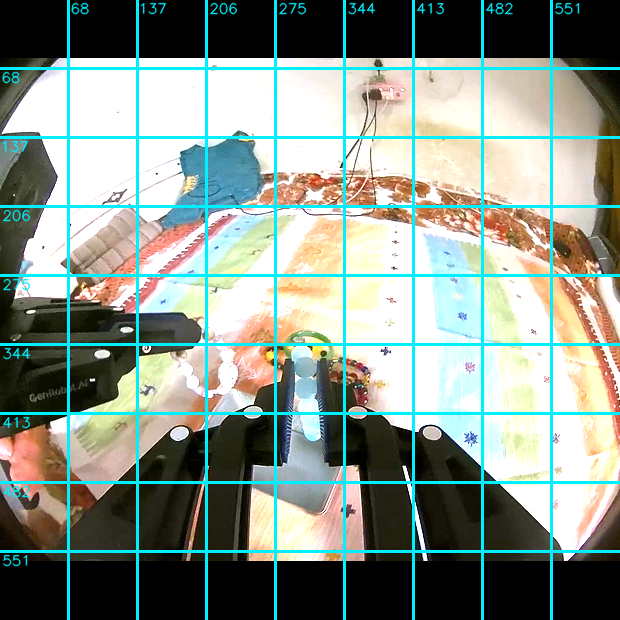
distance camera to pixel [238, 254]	57.0 cm
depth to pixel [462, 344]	32.8 cm
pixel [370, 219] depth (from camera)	67.2 cm
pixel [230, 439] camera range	6.3 cm
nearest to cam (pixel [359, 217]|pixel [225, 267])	pixel [225, 267]
